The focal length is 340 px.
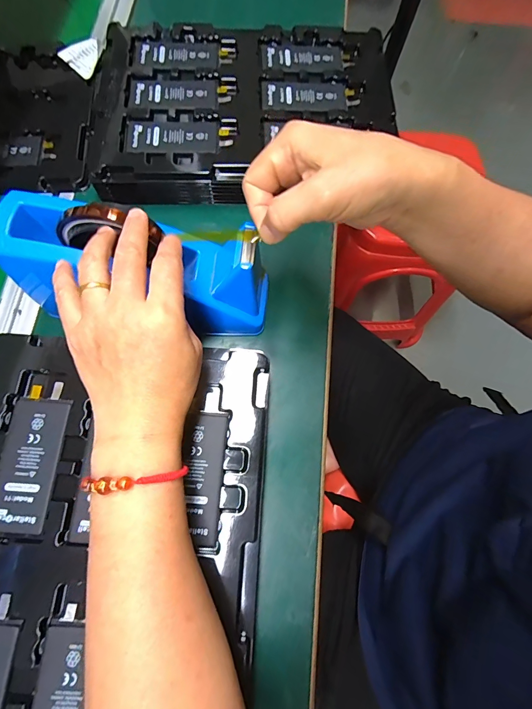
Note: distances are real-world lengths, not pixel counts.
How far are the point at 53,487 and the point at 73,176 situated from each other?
0.333 meters

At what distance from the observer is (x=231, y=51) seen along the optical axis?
0.419 m

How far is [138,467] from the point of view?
0.196m

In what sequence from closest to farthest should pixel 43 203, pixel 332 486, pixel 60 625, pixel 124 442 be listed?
pixel 124 442, pixel 60 625, pixel 43 203, pixel 332 486

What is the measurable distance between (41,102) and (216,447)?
18.86 inches

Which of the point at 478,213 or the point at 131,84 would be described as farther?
the point at 131,84

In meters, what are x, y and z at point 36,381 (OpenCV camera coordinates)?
(-0.188, 0.023, 0.279)

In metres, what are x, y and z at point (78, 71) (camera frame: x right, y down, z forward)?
(-0.235, -0.354, 0.440)

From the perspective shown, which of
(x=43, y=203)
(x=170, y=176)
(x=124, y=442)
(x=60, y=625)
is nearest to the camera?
(x=124, y=442)

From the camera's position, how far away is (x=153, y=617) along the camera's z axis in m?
0.174

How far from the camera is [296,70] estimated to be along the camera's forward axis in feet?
1.361

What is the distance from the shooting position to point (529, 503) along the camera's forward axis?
230 millimetres

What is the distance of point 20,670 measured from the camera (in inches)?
8.60

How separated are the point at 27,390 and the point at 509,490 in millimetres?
383

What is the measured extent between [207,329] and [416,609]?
0.998ft

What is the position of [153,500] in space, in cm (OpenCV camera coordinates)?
(-6.5, 8.4, 19.4)

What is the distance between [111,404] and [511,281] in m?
0.316

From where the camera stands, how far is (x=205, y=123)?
0.382m

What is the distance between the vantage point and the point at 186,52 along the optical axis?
1.359 ft

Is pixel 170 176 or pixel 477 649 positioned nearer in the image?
pixel 477 649

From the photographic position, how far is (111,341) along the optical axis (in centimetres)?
20.1

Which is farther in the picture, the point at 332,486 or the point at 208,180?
the point at 332,486

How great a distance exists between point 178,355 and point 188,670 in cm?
16.8
